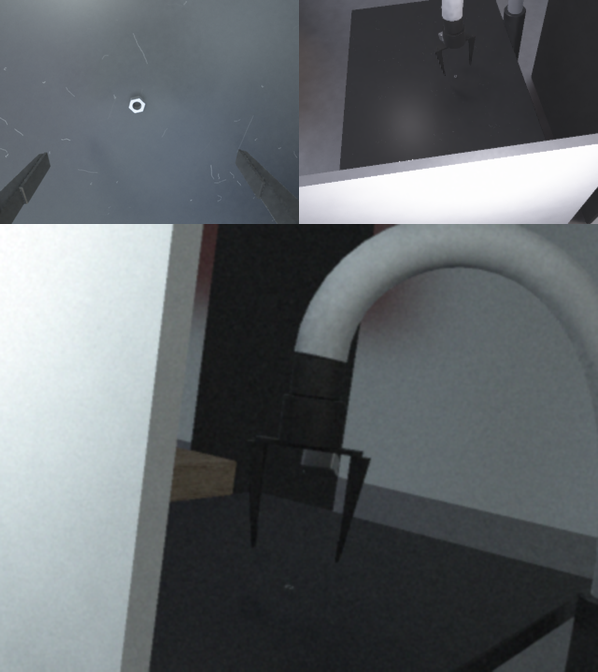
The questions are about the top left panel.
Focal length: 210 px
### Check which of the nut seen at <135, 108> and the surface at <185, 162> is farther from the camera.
surface at <185, 162>

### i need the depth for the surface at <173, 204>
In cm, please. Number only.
19.0

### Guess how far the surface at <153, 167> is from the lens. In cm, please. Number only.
16.9

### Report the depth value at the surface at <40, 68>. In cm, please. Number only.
12.9

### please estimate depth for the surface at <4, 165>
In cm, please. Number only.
16.1

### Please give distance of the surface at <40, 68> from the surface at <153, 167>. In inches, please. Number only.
4.3

